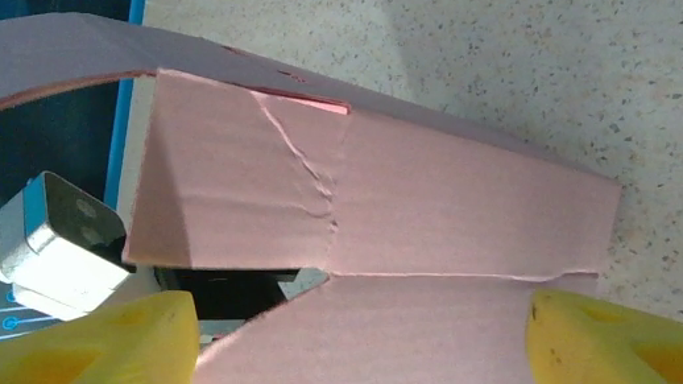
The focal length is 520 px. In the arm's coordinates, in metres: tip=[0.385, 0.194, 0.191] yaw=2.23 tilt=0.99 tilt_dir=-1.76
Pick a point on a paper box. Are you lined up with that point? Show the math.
Paper box: pixel (434, 219)
Going straight down, the gripper lands at: (665, 270)
Error right in the picture ≈ -0.019 m
Error up in the picture ≈ 0.020 m
Picture right, in the arm's axes = (cos(yaw), sin(yaw)) = (cos(2.23), sin(2.23)) = (-0.612, 0.790)
Picture up, in the arm's axes = (-sin(yaw), cos(yaw)) = (-0.790, -0.612)
Move = error right × picture right + error up × picture up = -0.019 × (-0.612, 0.790) + 0.020 × (-0.790, -0.612) = (-0.004, -0.027) m
Goal = tip + move = (0.385, 0.194) + (-0.004, -0.027) = (0.381, 0.167) m
Distance to move = √((-0.004)² + (-0.027)²) = 0.027 m
Lined up (within 0.02 m)? 0.027 ≥ 0.02, so no
